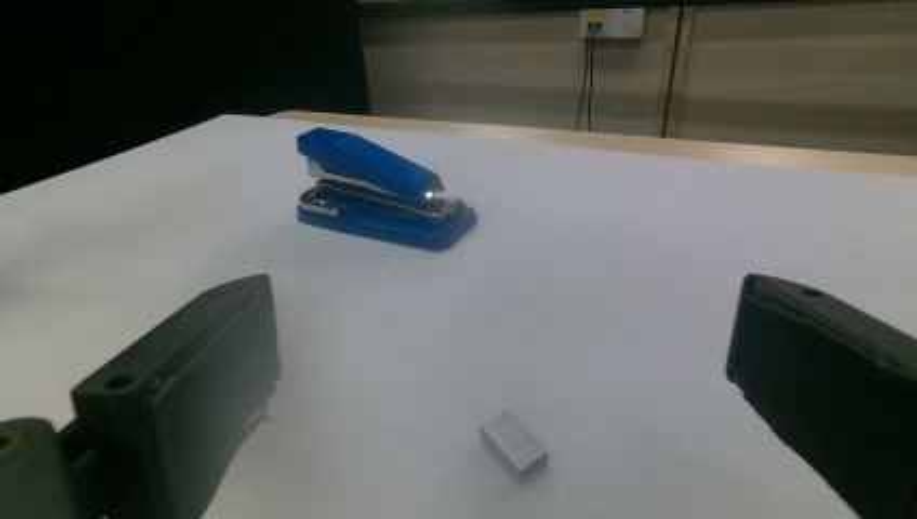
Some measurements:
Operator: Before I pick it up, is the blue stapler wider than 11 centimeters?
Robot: no
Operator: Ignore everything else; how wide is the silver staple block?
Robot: 1.4 centimeters
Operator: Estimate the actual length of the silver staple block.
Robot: 2.5 centimeters
